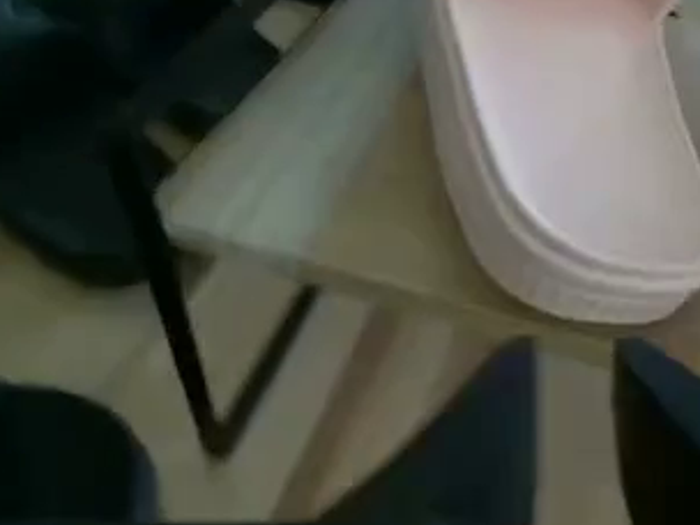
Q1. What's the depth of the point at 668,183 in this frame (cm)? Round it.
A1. 22 cm

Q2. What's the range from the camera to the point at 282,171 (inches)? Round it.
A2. 10 in

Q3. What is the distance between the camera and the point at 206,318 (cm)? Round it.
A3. 39 cm

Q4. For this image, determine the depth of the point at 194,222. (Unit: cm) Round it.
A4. 24 cm

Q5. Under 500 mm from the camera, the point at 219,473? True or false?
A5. true

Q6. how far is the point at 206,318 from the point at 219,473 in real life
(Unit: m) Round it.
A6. 0.08 m

